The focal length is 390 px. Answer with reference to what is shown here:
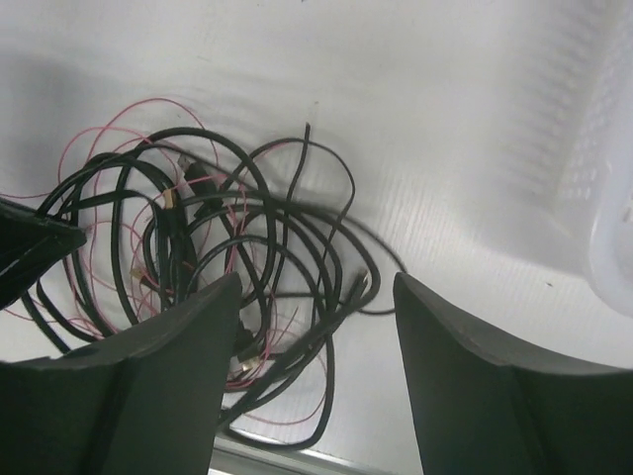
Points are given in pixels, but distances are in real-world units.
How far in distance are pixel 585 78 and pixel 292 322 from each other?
270 millimetres

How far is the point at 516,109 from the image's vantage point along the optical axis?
269mm

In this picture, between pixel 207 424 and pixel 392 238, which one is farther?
pixel 392 238

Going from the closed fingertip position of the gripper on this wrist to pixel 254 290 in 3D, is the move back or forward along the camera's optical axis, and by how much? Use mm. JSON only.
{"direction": "forward", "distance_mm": 138}

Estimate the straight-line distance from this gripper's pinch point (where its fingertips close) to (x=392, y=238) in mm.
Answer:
146

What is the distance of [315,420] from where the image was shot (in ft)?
1.00

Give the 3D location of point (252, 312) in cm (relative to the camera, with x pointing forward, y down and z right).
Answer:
(29.4, 5.3, -5.0)

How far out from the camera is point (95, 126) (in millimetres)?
281

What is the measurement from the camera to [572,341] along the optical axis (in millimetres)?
287

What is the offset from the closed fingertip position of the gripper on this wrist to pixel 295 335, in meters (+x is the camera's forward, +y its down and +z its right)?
(0.145, 0.053, -0.016)

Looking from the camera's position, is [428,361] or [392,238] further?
[392,238]

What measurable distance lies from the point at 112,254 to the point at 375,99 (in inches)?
8.85

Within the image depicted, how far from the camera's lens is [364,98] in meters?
0.27

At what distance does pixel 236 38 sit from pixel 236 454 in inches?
12.62

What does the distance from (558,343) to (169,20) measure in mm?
369

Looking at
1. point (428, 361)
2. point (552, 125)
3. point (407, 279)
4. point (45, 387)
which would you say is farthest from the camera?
point (552, 125)

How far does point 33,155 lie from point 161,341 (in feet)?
0.93

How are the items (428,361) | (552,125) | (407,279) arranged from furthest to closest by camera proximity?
(552,125) → (407,279) → (428,361)

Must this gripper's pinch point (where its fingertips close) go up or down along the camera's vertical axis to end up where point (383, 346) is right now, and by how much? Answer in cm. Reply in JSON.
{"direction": "down", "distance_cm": 6.2}

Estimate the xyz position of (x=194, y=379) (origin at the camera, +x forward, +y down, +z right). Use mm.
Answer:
(98, 35, -32)

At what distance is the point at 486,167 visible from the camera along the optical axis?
0.900 feet

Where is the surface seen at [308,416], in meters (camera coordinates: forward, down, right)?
(0.304, 0.137, -0.008)

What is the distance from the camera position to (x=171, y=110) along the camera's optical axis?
278mm

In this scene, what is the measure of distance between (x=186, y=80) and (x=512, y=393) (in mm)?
285

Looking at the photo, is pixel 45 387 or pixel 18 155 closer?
pixel 45 387

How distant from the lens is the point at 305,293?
0.29 meters

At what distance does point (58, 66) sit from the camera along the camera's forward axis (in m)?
0.28
